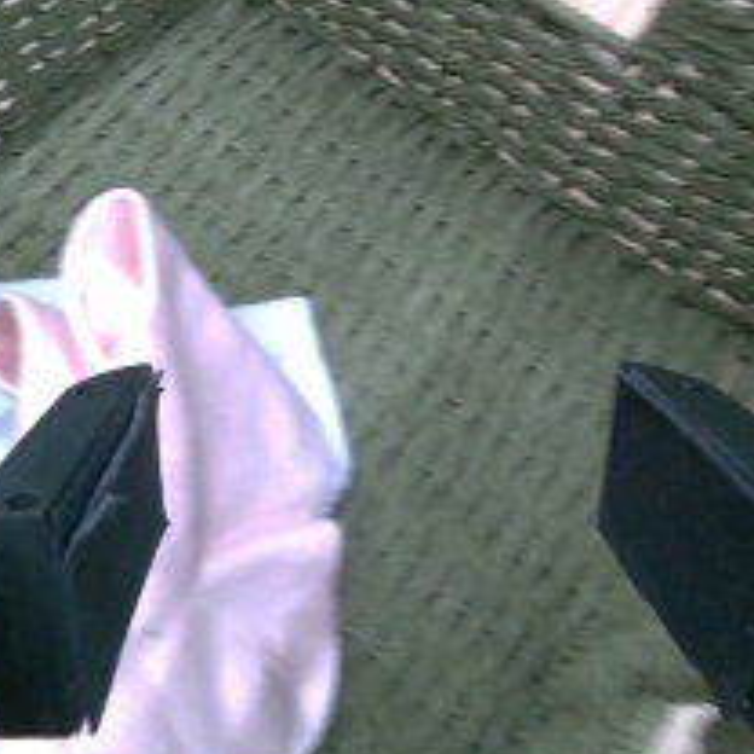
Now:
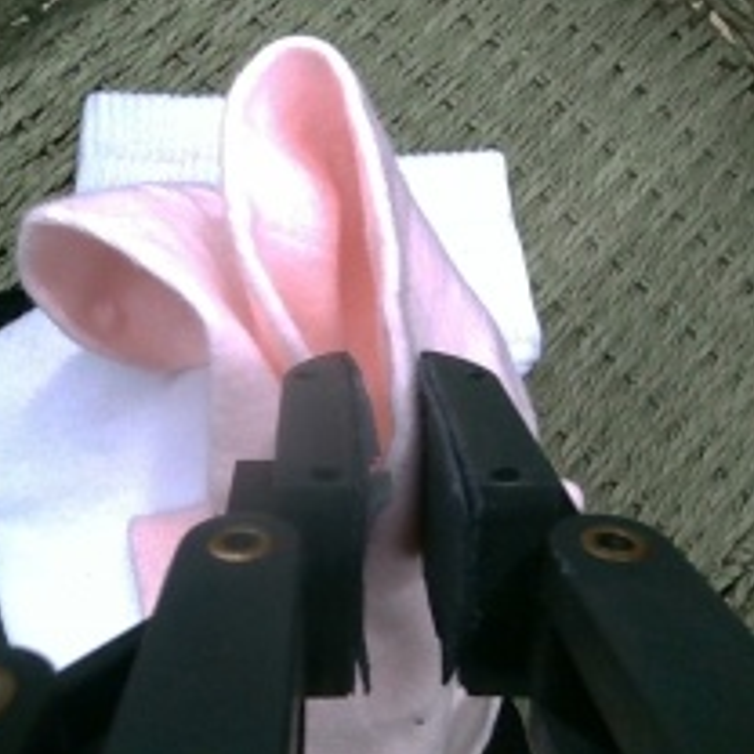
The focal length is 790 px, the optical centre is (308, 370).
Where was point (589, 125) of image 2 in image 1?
[395, 260]
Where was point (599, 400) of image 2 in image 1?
[420, 515]
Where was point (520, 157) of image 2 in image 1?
[332, 298]
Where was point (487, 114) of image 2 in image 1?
[299, 262]
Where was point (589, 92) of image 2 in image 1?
[393, 231]
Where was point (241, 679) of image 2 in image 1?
on the gripper
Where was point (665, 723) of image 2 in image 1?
on the gripper
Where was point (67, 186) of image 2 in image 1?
out of view
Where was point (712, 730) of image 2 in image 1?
on the gripper
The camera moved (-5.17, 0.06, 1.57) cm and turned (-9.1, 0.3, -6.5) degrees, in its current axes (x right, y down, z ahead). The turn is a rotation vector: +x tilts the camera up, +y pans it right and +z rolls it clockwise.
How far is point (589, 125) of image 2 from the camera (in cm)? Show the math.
In image 1: (395, 260)
Lens distortion: small
Without the rotation = (395, 260) rotated by (9.1, -0.3, 6.5) degrees = (413, 139)
Shift in x = 413 - 589 = -176 px
Pixels from centre = 413 - 308 = 105 px
Depth = (focal length · move right - pixels from centre · move ahead) / shift = (790 · (-5.17) - 105 · 1.57) / (-176) = (-4084.3 - 164.85) / (-176) = -4249.15 / (-176) = 24.1 cm
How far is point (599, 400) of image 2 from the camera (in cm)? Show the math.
In image 1: (420, 515)
Lens distortion: small
Without the rotation = (420, 515) rotated by (9.1, -0.3, 6.5) degrees = (404, 399)
Shift in x = 404 - 599 = -195 px
Pixels from centre = 404 - 308 = 96 px
Depth = (focal length · move right - pixels from centre · move ahead) / shift = (790 · (-5.17) - 96 · 1.57) / (-195) = (-4084.3 - 150.72) / (-195) = -4235.02 / (-195) = 21.7 cm
